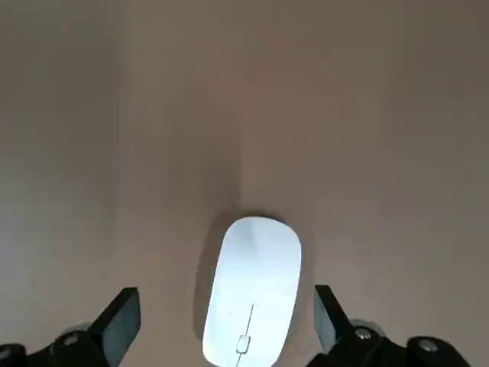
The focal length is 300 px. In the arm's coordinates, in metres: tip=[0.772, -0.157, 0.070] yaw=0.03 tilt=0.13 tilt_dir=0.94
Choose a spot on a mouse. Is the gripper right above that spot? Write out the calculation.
Mouse: pixel (255, 284)
Spot straight below the gripper: (228, 267)
Error right in the image ≈ 0.018 m
Error up in the image ≈ -0.013 m
Image right, in the arm's axes = (cos(yaw), sin(yaw)) = (cos(0.03), sin(0.03)) = (1.000, 0.030)
Image up, in the arm's axes = (-sin(yaw), cos(yaw)) = (-0.030, 1.000)
Move = error right · image right + error up · image up = 0.018 · (1.000, 0.030) + (-0.013) · (-0.030, 1.000) = (0.018, -0.012) m
New position = tip + move = (0.772, -0.157) + (0.018, -0.012) = (0.790, -0.169) m
Distance to move = √(0.018² + (-0.012)²) = 0.022 m
Lined up (within 0.02 m)? 0.022 ≥ 0.02, so no
